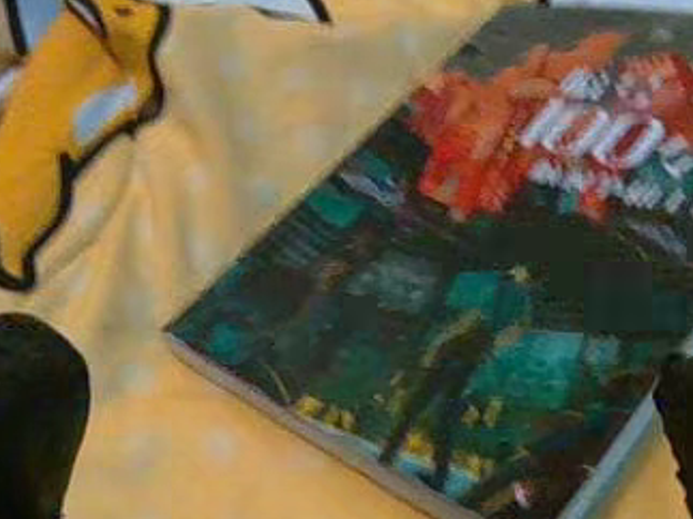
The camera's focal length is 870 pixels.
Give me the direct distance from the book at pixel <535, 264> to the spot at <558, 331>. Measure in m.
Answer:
0.026 m
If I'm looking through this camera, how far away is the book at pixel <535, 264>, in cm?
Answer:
24.5 cm
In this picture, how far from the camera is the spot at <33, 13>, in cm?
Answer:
39.0 cm
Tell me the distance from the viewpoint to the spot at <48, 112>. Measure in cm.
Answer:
31.7 cm
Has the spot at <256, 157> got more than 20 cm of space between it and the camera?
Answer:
yes
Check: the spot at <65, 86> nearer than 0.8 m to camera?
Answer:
yes
